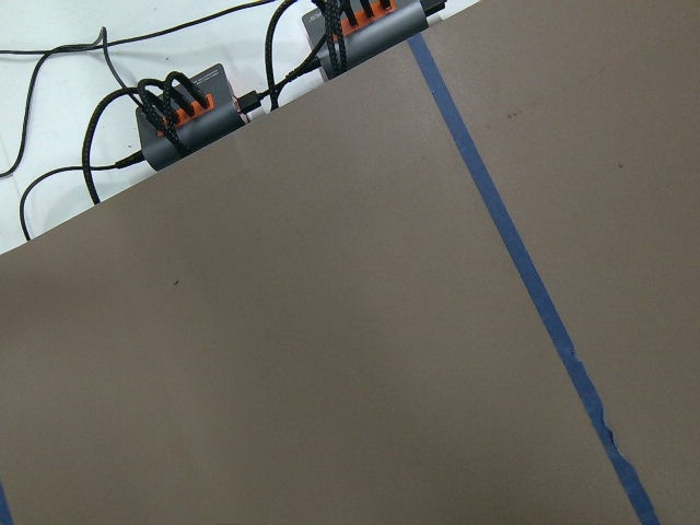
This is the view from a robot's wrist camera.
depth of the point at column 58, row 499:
14.0 in
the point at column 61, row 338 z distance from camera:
14.4 in
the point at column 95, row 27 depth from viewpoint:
20.2 in
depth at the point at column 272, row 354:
13.3 in
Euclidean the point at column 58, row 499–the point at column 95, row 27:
17.3 in
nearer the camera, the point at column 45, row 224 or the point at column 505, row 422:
the point at column 505, row 422
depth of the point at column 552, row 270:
12.2 in
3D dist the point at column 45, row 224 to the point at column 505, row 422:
17.7 in
